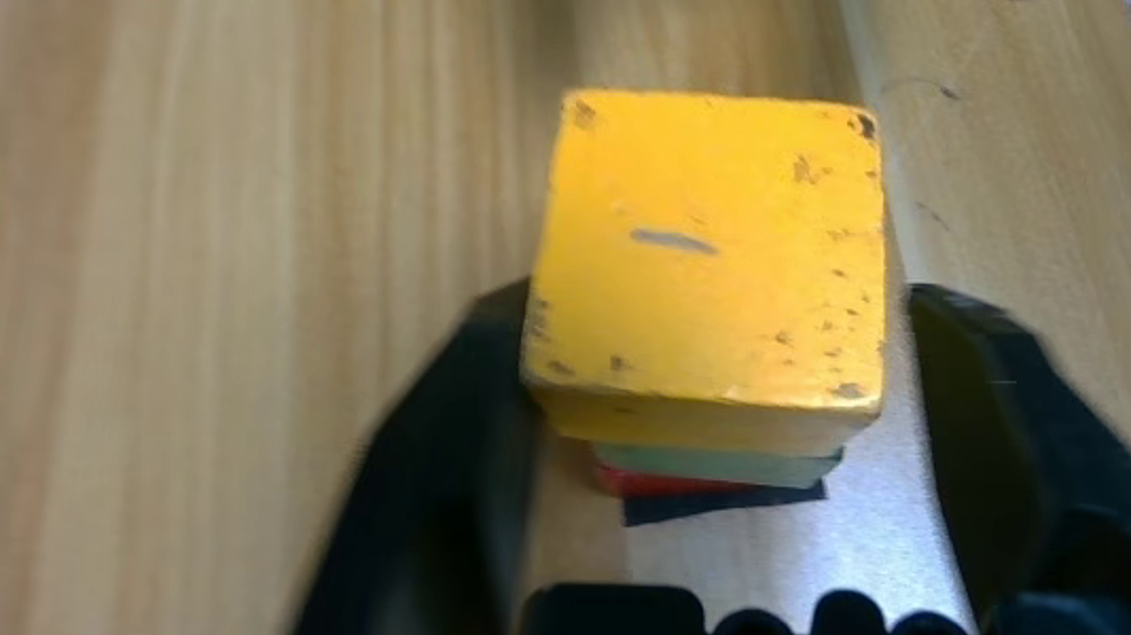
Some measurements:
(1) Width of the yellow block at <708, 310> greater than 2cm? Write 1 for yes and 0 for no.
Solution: 1
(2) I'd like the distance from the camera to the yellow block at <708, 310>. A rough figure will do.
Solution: around 0.09m
